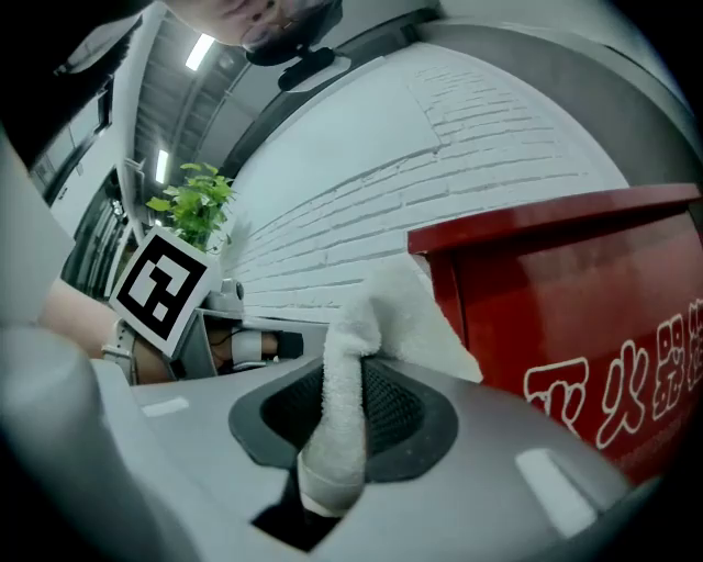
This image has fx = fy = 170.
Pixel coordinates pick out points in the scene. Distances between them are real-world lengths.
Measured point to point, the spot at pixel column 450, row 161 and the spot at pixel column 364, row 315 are 19.3 inches apart.
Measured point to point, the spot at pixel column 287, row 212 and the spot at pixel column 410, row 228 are 23.8 inches apart.
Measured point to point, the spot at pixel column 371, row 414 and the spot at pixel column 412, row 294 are 3.4 inches apart.
